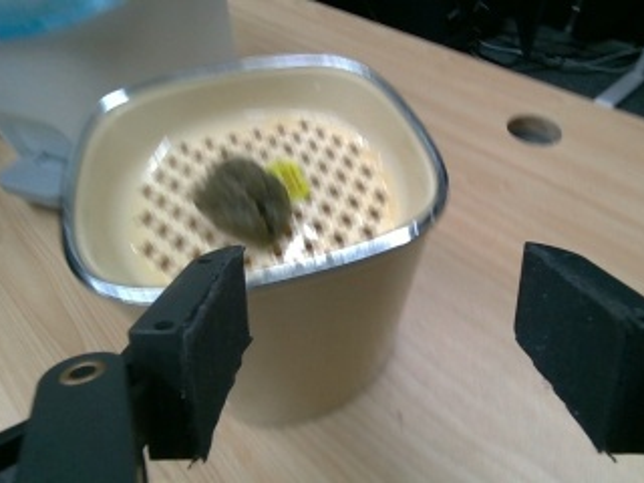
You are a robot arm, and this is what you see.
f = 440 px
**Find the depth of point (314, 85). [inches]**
Point (314, 85) sits about 9.1in away.

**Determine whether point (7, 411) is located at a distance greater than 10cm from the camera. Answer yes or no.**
yes

